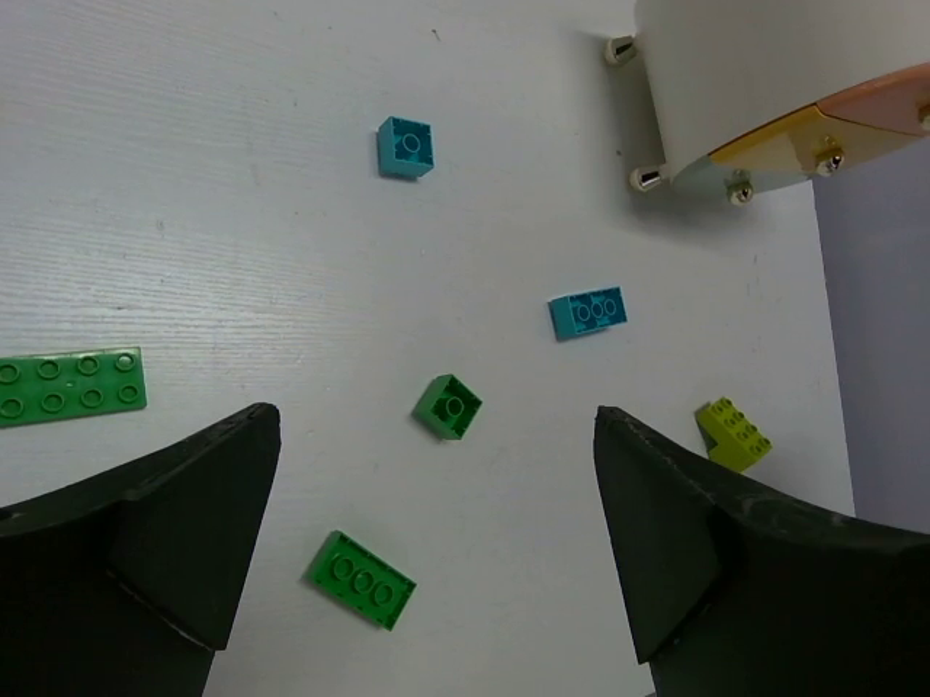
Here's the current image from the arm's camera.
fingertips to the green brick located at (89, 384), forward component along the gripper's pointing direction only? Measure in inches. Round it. ~3 in.
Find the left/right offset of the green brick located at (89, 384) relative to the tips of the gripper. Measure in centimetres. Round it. Left 18 cm.
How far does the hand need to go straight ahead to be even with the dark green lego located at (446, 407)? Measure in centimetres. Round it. ~13 cm.
